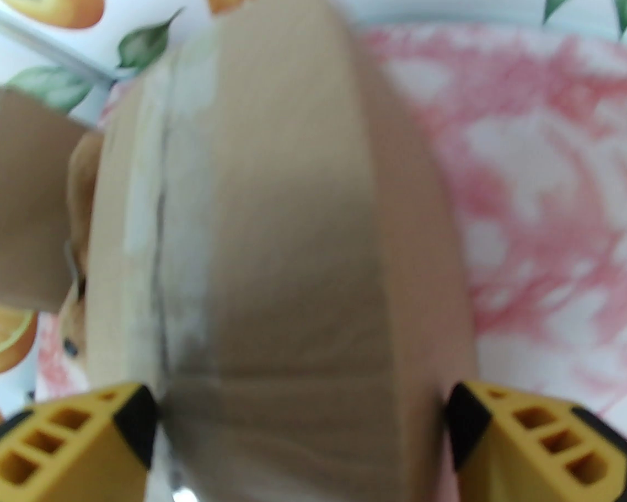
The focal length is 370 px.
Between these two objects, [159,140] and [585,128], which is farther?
[585,128]

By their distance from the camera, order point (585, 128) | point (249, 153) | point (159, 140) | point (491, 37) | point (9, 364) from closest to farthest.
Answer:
point (249, 153) < point (159, 140) < point (585, 128) < point (491, 37) < point (9, 364)

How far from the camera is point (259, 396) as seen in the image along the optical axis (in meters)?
0.082

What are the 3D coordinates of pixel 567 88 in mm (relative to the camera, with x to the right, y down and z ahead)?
(189, -115, 196)

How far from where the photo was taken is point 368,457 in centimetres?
6.8

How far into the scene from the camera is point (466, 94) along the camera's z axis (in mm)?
239

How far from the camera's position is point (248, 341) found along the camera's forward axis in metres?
0.086

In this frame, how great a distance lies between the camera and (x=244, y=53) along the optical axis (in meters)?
0.104

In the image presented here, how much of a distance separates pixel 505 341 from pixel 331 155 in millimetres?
179

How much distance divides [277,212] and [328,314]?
28 millimetres

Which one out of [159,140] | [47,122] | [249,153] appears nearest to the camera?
[249,153]

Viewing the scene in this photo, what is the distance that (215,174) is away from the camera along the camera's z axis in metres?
0.101

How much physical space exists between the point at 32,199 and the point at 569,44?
540 millimetres

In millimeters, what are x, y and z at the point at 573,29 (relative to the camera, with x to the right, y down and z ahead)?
(224, -181, 198)

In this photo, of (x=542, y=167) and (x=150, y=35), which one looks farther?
(x=150, y=35)

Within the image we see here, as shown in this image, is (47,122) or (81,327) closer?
(81,327)

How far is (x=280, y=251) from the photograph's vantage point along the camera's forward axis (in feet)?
0.283

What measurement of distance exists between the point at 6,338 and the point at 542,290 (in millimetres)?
876

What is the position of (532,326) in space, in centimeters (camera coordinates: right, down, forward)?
(13.4, 4.8, 19.0)

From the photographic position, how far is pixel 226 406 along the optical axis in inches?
3.40

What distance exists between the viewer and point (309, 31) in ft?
0.308

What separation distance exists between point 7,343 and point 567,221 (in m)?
0.908
